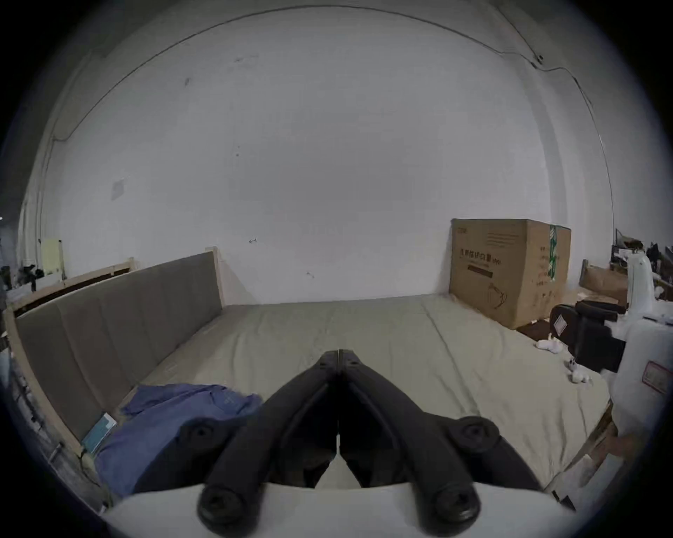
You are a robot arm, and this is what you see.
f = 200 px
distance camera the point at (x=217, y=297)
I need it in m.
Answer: It's about 1.053m away.
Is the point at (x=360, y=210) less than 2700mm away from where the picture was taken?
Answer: yep
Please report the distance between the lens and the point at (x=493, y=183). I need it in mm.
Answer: Roughly 1067mm from the viewpoint.
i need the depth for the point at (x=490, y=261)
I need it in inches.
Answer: I'd say 32.6in.
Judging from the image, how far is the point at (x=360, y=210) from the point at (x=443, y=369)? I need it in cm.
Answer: 89.7cm or so.
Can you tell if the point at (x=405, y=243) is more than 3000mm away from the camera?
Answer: nope
